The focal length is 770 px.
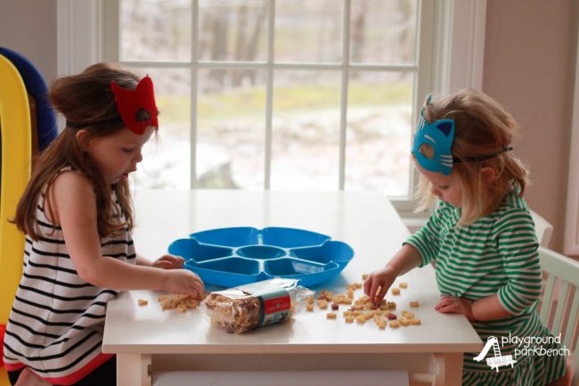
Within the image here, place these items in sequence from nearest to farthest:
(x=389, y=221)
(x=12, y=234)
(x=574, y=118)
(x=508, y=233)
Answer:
1. (x=508, y=233)
2. (x=12, y=234)
3. (x=389, y=221)
4. (x=574, y=118)

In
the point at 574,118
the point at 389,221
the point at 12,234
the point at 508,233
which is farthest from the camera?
the point at 574,118

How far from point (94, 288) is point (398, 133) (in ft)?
6.36

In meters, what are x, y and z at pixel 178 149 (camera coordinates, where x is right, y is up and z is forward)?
(-0.46, 0.18, 3.18)

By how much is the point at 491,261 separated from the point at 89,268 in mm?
787

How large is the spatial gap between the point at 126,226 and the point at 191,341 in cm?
43

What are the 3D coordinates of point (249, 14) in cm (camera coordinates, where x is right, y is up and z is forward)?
(-16, 70, 304)

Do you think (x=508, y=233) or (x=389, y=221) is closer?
(x=508, y=233)

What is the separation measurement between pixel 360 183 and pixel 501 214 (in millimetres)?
1777

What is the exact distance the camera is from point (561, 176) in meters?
3.08

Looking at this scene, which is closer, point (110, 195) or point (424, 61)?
point (110, 195)

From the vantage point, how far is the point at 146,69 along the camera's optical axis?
10.1ft

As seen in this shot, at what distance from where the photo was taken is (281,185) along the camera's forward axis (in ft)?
10.8

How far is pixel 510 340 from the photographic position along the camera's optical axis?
1.58 metres

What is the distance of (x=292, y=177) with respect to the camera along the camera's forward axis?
3311 millimetres

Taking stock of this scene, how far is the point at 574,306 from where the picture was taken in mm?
1753

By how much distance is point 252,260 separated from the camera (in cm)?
169

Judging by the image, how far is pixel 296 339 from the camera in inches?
51.7

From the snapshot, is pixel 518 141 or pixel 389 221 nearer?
pixel 389 221

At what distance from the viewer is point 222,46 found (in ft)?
10.1

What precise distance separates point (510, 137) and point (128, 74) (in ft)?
2.54

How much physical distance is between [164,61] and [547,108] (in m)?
1.52

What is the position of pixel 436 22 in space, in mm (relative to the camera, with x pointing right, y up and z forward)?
(578, 672, 3045)
